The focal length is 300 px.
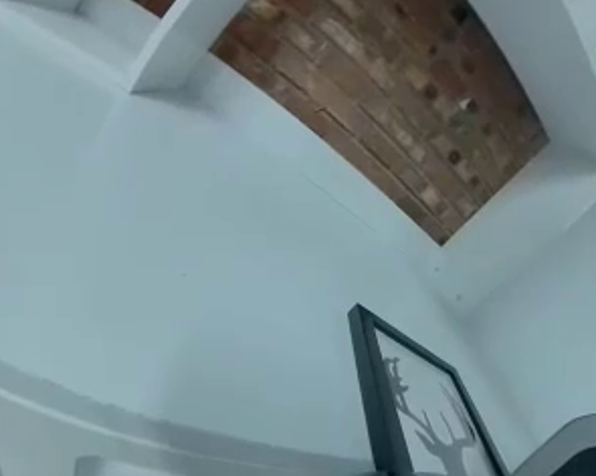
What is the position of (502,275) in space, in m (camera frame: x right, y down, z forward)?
(0.448, 0.066, 0.580)

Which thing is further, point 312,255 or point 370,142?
point 370,142

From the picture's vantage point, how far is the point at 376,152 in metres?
0.755

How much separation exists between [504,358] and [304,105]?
2.285ft

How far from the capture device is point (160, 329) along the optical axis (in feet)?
0.501

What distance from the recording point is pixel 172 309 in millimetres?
169

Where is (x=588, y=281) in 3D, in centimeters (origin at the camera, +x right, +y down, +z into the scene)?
(53.8, 5.2, 40.6)

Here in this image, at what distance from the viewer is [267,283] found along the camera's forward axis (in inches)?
9.99

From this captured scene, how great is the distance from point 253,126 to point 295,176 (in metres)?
0.131

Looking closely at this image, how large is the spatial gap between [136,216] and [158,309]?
0.081 metres

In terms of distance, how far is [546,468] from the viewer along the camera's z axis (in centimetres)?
9.4

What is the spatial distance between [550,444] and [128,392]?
0.216m

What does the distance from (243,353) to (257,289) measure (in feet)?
0.228

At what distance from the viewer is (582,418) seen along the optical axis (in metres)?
0.101

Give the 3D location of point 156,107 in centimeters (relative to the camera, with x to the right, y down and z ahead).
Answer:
(-18.8, -17.2, 41.3)

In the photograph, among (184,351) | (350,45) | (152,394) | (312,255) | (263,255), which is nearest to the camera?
(152,394)

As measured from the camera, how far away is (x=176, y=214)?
0.813 ft

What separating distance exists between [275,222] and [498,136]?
2.362 ft

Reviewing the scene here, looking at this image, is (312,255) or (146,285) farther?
(312,255)

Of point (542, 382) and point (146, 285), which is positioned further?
point (542, 382)

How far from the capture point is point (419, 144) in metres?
0.746

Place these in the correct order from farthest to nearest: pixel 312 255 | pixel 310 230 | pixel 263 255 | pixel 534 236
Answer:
pixel 534 236 → pixel 310 230 → pixel 312 255 → pixel 263 255

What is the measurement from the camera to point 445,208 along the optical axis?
83.3 cm
